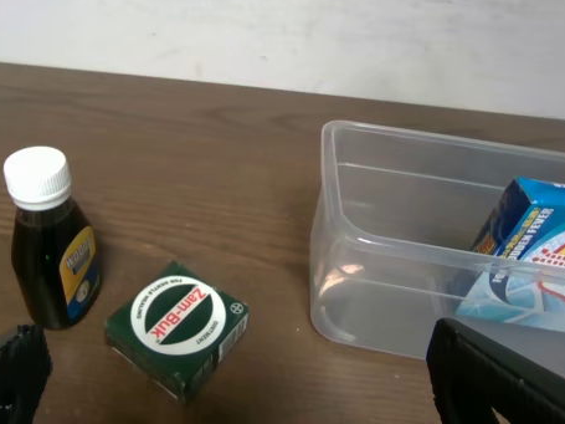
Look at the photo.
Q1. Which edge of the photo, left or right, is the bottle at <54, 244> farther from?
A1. right

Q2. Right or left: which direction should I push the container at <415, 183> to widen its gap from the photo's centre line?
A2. right

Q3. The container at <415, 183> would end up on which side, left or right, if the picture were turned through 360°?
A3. right

